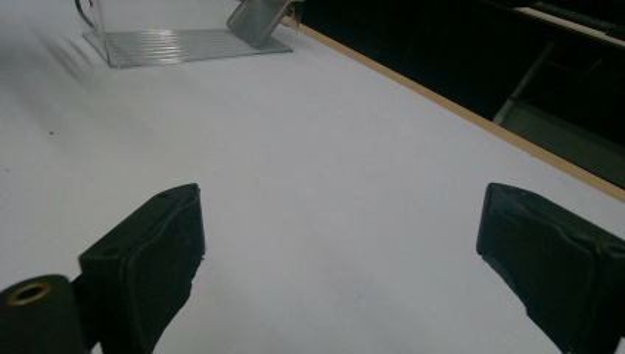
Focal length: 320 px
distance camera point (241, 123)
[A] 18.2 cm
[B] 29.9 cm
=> B
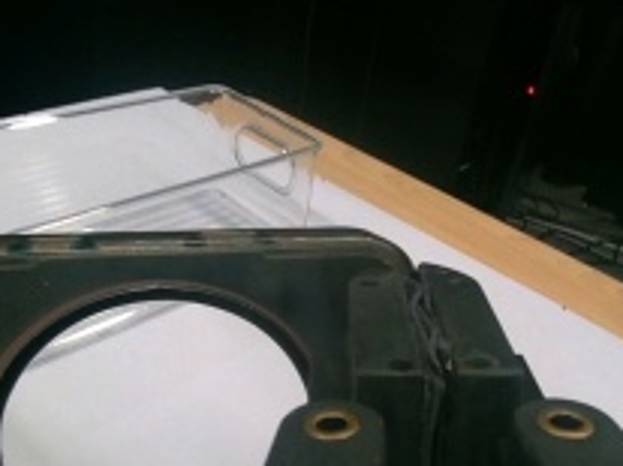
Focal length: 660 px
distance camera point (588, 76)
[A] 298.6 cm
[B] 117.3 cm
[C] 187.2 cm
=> C
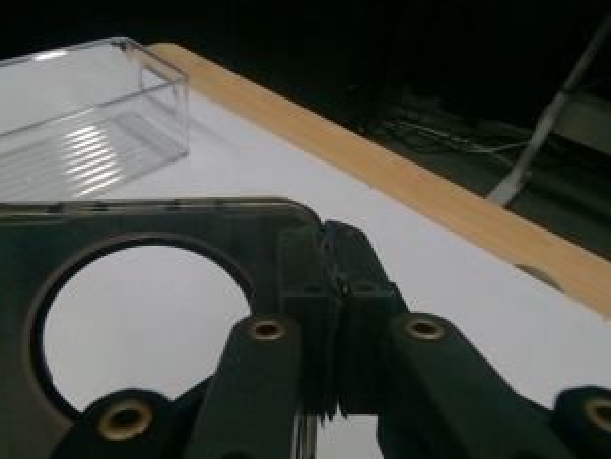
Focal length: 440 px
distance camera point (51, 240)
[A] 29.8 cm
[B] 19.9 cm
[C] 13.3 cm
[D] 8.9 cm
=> D
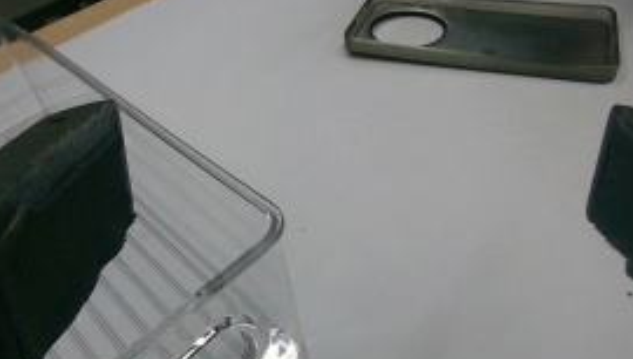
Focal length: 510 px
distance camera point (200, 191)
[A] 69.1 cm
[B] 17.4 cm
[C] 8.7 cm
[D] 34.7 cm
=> B
